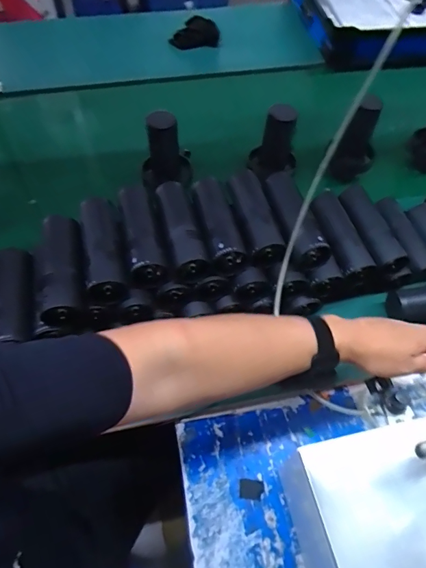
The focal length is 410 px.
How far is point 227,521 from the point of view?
53.4 cm

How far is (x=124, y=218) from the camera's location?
599mm

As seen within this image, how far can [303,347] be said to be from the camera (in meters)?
0.442

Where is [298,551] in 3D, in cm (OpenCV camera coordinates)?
(11.2, 34.9, 51.7)

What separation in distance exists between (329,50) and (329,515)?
3.621ft

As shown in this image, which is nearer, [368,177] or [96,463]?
[96,463]

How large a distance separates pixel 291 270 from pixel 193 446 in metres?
0.296

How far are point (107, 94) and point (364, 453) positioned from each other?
100.3cm

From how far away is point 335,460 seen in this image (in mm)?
438

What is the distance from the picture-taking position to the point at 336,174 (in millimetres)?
830

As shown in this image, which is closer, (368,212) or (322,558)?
(322,558)

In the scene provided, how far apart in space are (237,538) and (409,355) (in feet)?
1.064

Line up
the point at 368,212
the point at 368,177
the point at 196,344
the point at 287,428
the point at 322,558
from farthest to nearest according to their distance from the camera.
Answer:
the point at 368,177 → the point at 368,212 → the point at 287,428 → the point at 322,558 → the point at 196,344

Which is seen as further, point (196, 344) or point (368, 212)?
point (368, 212)

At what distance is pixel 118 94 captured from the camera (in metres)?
1.058

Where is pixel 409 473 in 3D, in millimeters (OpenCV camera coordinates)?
(210, 201, 425)

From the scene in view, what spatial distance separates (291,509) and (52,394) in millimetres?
394

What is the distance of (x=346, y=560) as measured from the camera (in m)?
0.389

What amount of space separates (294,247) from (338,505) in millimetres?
334

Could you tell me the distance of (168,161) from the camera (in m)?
0.815

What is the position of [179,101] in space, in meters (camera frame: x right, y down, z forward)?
(-0.093, -0.498, 1.135)

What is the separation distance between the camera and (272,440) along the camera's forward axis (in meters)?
0.593

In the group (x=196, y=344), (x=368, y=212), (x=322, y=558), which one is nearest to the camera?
(x=196, y=344)
